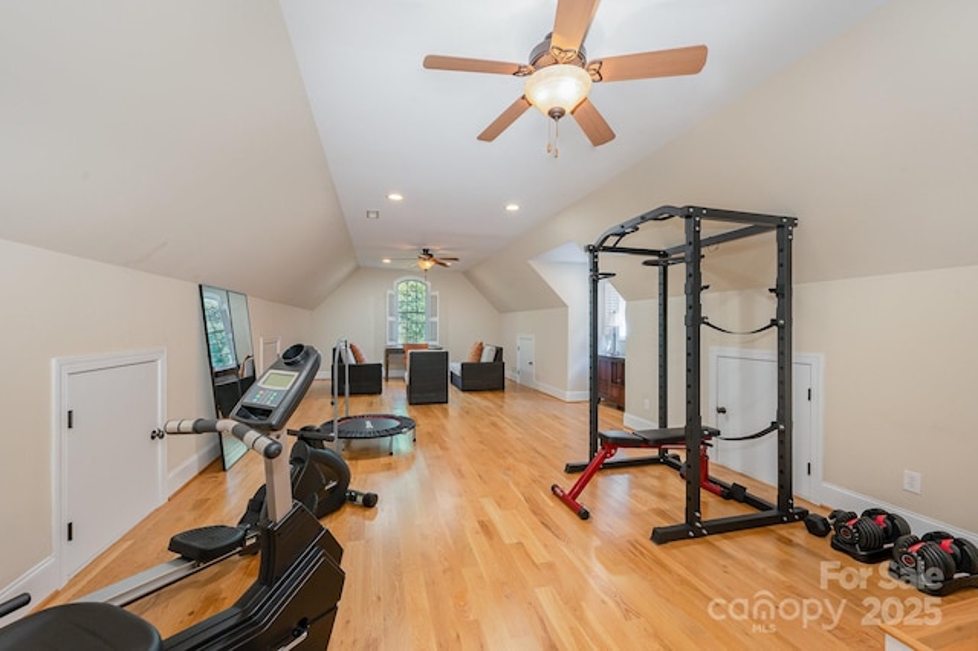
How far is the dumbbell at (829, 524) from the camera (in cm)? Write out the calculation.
Endpoints: (803, 522), (855, 517)
True size: about 31.3 cm
Size in pixels = sqrt((855 - 803)^2 + (522 - 517)^2) = 52 px
Focal length: about 430 px
Distance from the camera = focal length * true size / size in pixels = 430 * 31.3 / 52 = 258.8 cm
